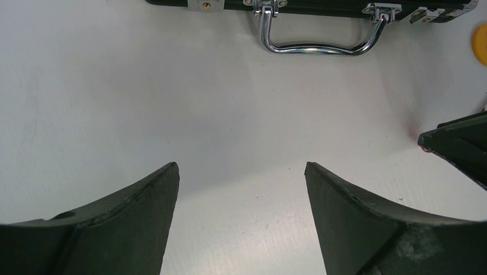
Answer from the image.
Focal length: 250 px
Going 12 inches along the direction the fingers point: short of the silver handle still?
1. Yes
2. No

2

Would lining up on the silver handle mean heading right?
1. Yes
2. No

1

